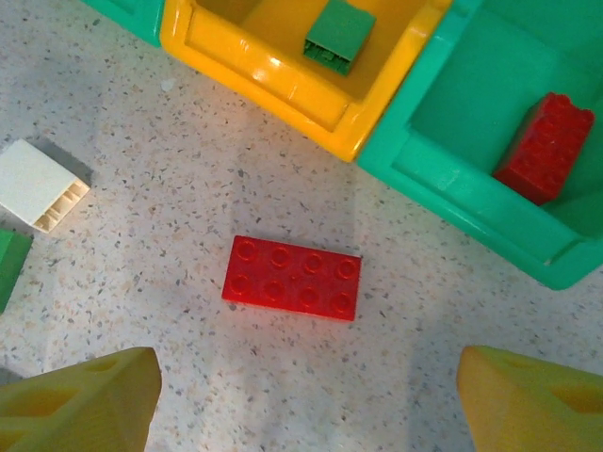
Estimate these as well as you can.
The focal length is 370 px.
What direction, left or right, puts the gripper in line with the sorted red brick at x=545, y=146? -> Right, no doubt.
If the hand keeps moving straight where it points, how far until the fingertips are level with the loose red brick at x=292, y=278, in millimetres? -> 78 millimetres in the pointing direction.
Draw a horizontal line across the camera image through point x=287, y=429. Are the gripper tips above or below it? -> In the camera image, the gripper tips are above point x=287, y=429.
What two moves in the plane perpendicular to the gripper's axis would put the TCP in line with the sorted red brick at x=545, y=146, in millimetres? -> The gripper should go 133 millimetres right and 24 millimetres up.
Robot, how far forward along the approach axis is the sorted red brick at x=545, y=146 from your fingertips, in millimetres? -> Around 136 millimetres to go.
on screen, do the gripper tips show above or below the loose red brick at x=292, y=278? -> The gripper tips appear below the loose red brick at x=292, y=278 in the picture.
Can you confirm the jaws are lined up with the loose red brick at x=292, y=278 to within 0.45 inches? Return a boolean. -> False
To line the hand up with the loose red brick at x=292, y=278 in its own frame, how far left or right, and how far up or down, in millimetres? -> The in-plane displacement from the gripper axis to the loose red brick at x=292, y=278 amounts to 7 millimetres left and 25 millimetres down.
